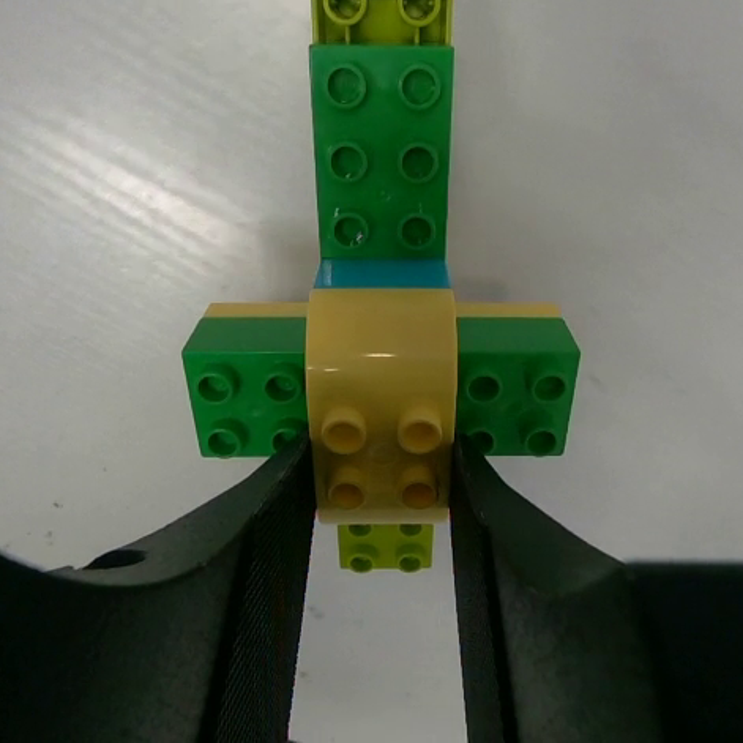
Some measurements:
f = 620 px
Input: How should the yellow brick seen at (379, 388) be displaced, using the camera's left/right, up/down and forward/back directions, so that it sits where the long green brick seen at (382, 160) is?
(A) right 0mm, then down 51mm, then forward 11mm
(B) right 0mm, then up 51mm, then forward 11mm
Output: B
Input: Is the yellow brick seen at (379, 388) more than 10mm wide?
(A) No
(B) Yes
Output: B
